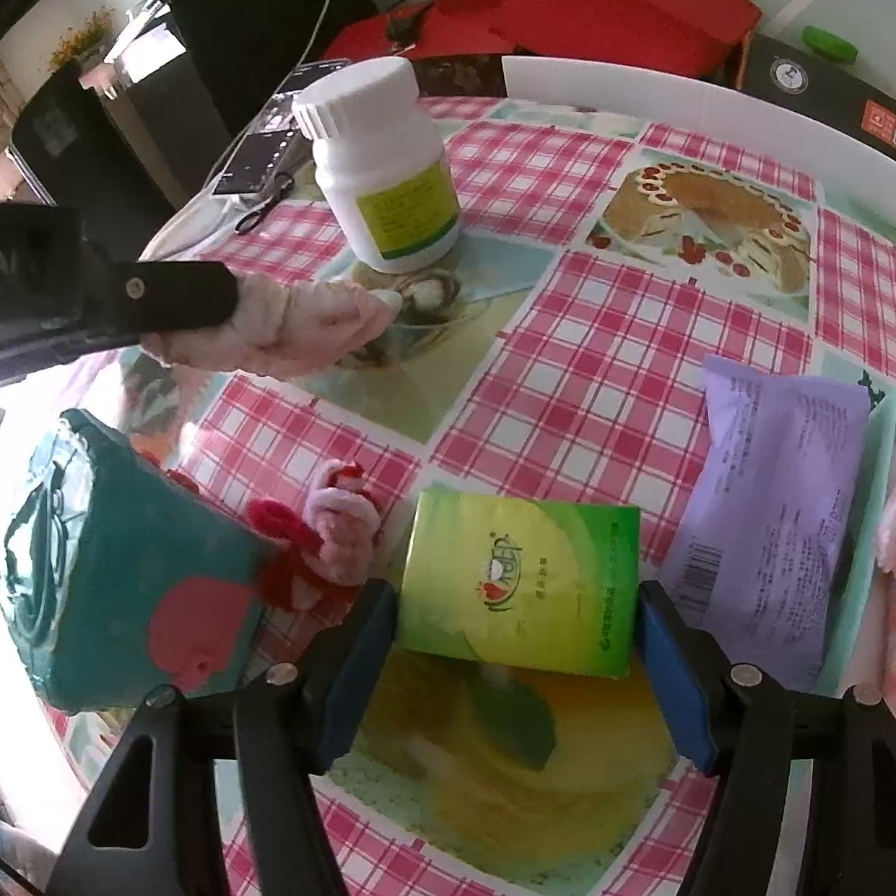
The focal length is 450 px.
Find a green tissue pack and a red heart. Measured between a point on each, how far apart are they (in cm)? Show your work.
Green tissue pack: pixel (523, 575), depth ≈ 11.4 cm
Red heart: pixel (201, 629), depth ≈ 10.6 cm
Gap across the image ≈ 10.1 cm
Depth gap = 11.4 - 10.6 = 0.8 cm
Distance = √(gap across the image² + depth gap²) = √(10.1² + 0.8²) = 10.1 cm
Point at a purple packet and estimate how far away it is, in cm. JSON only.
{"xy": [776, 524], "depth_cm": 11.4}
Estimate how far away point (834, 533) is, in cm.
11.6
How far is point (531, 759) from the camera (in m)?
0.11
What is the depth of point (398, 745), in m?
0.12
